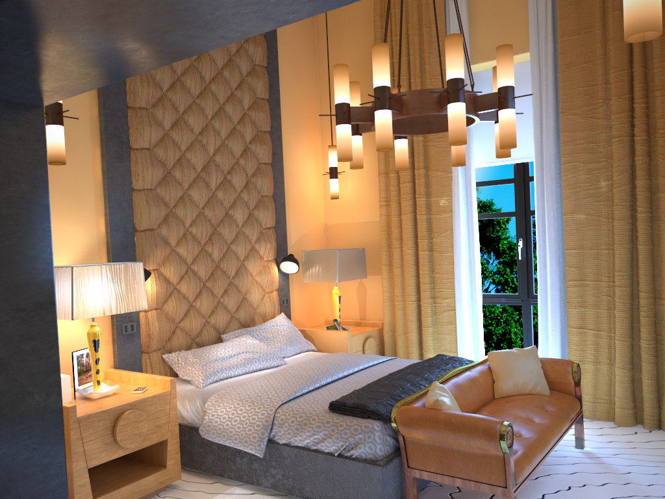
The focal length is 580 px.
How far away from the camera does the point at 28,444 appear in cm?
230

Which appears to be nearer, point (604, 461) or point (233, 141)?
point (604, 461)

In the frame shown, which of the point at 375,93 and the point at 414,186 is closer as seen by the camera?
the point at 375,93

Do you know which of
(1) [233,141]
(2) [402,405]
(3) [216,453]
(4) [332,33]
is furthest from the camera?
(4) [332,33]

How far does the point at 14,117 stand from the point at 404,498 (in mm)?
2628

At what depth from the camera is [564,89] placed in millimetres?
4519

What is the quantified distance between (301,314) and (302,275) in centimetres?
51

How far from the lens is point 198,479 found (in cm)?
371

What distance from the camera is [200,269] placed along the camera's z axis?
4.57 meters

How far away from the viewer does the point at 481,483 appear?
2.81 metres

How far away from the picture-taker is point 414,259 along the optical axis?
531cm

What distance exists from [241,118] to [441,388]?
9.87 ft

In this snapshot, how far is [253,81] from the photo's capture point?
511 cm

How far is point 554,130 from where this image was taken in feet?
15.1

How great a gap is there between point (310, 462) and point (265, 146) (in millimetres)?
2971

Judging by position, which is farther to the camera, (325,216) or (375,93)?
(325,216)

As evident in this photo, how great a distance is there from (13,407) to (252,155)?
10.6 ft

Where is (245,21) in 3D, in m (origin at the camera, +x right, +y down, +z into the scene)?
(-0.24, -0.66, 1.58)

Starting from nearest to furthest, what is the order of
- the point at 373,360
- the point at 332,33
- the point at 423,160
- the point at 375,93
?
the point at 375,93 < the point at 373,360 < the point at 423,160 < the point at 332,33

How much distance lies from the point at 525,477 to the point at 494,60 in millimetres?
3543

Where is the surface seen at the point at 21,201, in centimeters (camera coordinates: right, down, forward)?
(-124, -24, 230)

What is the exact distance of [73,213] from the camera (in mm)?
3798

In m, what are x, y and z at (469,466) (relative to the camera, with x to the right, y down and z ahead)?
(0.67, 1.01, 2.84)
